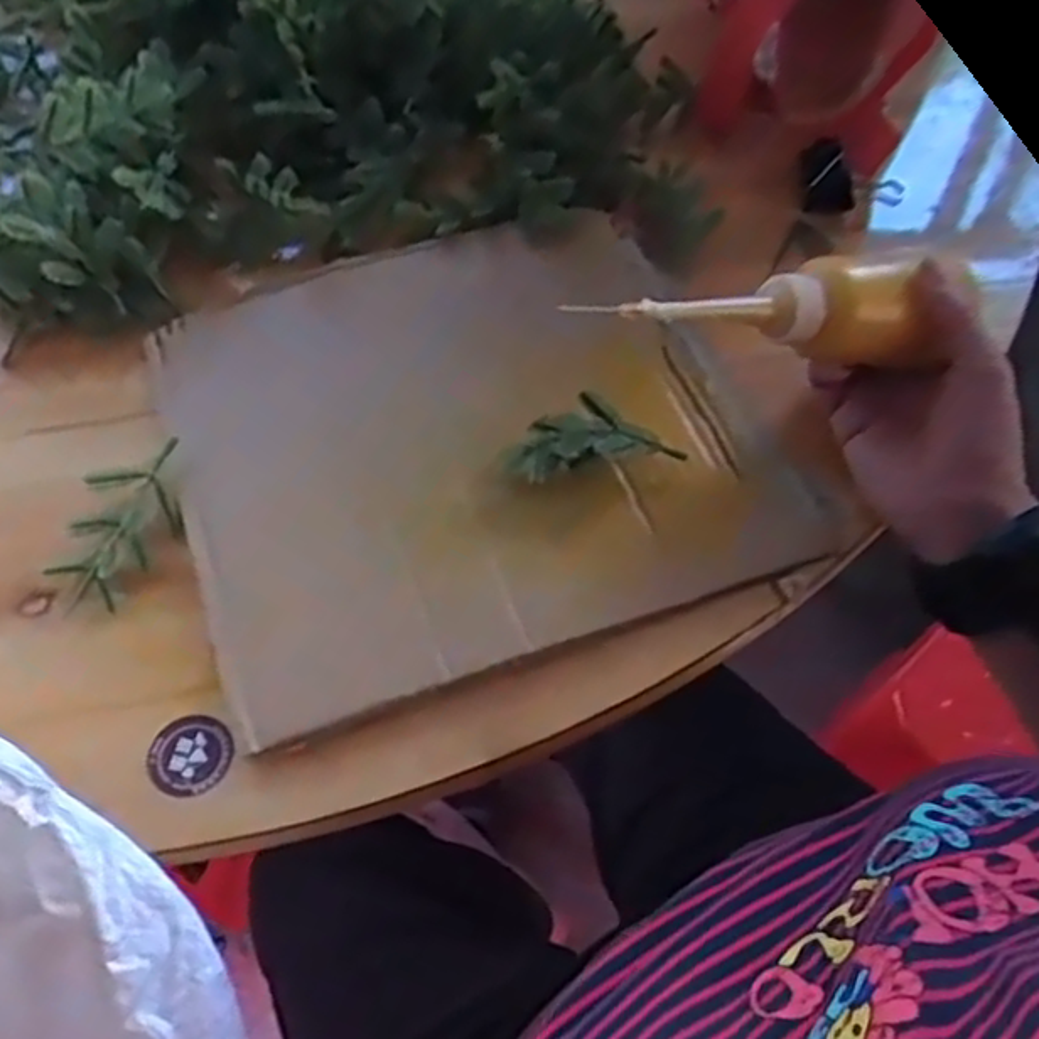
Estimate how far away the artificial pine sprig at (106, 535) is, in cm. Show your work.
Edges: (177, 439), (51, 577)
Real size ≈ 8.7 cm
Apparent size = √((177 − 51)² + (577 − 439)²) = 187 px
Focal length ≈ 990 px
Depth = focal length × real size ÷ apparent size = 990 × 8.7 ÷ 187 = 46.1 cm
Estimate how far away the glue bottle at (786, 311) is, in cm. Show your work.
Edges: (560, 311), (921, 311)
Real size ≈ 15.5 cm
Apparent size = 921 − 560 = 361 px
Depth = focal length × real size ÷ apparent size = 990 × 15.5 ÷ 361 = 42.5 cm
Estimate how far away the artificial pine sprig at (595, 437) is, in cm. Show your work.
Edges: (509, 476), (679, 450)
Real size ≈ 8.2 cm
Apparent size = √((679 − 509)² + (476 − 450)²) = 172 px
Depth = focal length × real size ÷ apparent size = 990 × 8.2 ÷ 172 = 47.2 cm
